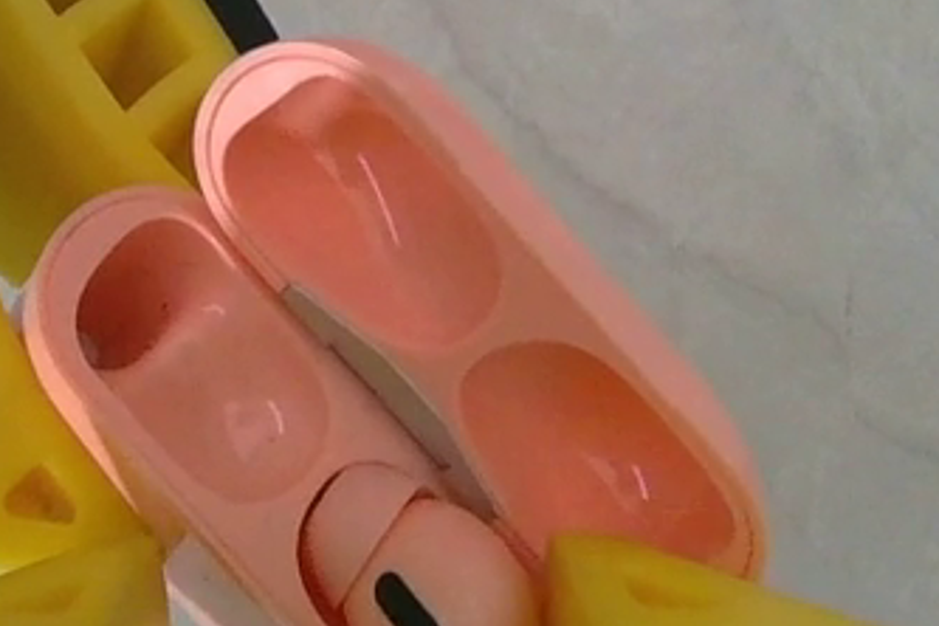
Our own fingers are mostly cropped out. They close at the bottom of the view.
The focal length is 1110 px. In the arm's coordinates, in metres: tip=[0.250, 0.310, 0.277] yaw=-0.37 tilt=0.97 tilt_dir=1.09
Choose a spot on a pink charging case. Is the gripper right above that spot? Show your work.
Pink charging case: at (367, 294)
Where the gripper would land: (351, 596)
Offset right in the image ≈ 0.000 m
Offset up in the image ≈ 0.024 m
Image right, in the arm's axes = (cos(yaw), sin(yaw)) = (cos(-0.37), sin(-0.37)) = (0.932, -0.362)
Image up, in the arm's axes = (-sin(yaw), cos(yaw)) = (0.362, 0.932)
Move = offset right × image right + offset up × image up = 0.000 × (0.932, -0.362) + 0.024 × (0.362, 0.932) = (0.009, 0.022) m
Goal = tip + move = (0.250, 0.310) + (0.009, 0.022) = (0.259, 0.332) m
Length of the move = √(0.009² + 0.022²) = 0.024 m
Lined up (within 0.02 m)? 0.024 ≥ 0.02, so no
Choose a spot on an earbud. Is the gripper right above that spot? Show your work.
Earbud: at (432, 590)
Where the gripper would land: (351, 596)
Offset right in the image ≈ 0.007 m
Offset up in the image ≈ -0.001 m
Image right, in the arm's axes = (cos(yaw), sin(yaw)) = (cos(-0.37), sin(-0.37)) = (0.932, -0.362)
Image up, in the arm's axes = (-sin(yaw), cos(yaw)) = (0.362, 0.932)
Move = offset right × image right + offset up × image up = 0.007 × (0.932, -0.362) + (-0.001) × (0.362, 0.932) = (0.006, -0.003) m
Goal = tip + move = (0.250, 0.310) + (0.006, -0.003) = (0.256, 0.307) m
Length of the move = √(0.006² + (-0.003)²) = 0.007 m
Lined up (within 0.02 m)? 0.007 < 0.02, so yes
